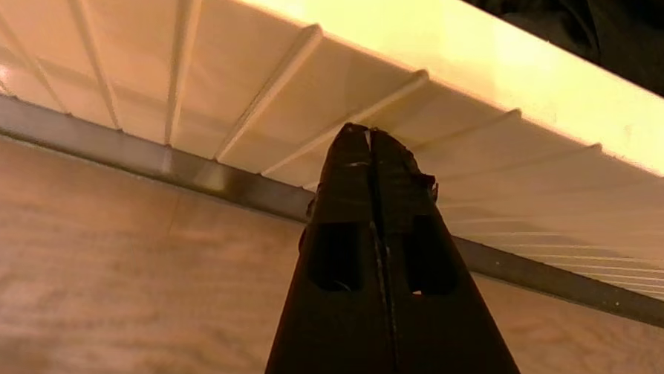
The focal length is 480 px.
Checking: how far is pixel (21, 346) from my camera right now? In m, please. ~0.419 m
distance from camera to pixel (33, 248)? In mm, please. ~429 mm
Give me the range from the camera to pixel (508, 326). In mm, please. ~589 mm
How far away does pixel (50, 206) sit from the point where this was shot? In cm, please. ~43.7 cm
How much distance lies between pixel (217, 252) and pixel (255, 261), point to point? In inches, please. ~1.6 in
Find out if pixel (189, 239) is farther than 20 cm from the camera Yes
